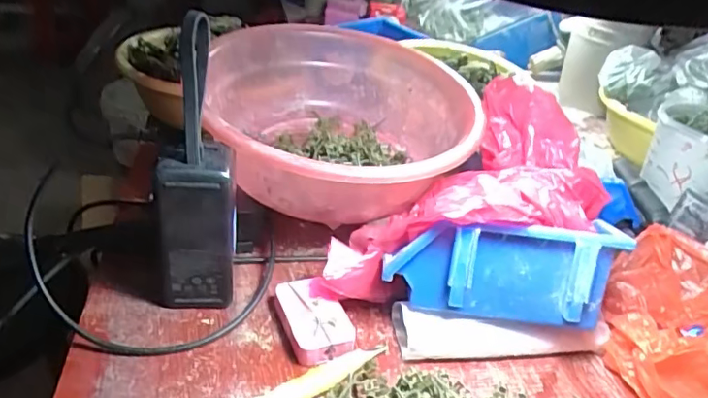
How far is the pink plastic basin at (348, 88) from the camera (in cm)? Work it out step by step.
Edge pixels: (201, 122), (485, 122)
Real size ≈ 26.1 cm
Size in the image = 485 - 201 = 284 px
Focal length ≈ 540 px
Depth = focal length × real size / size in the image = 540 × 26.1 / 284 = 49.6 cm
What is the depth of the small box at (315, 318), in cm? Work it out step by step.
Edge pixels: (296, 280), (331, 359)
Real size ≈ 6.8 cm
Size in the image = √((331 - 296)² + (359 - 280)²) = 86 px
Depth = focal length × real size / size in the image = 540 × 6.8 / 86 = 42.7 cm
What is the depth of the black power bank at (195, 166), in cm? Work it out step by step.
Edge pixels: (195, 10), (195, 308)
Real size ≈ 21.2 cm
Size in the image = 308 - 10 = 298 px
Depth = focal length × real size / size in the image = 540 × 21.2 / 298 = 38.4 cm
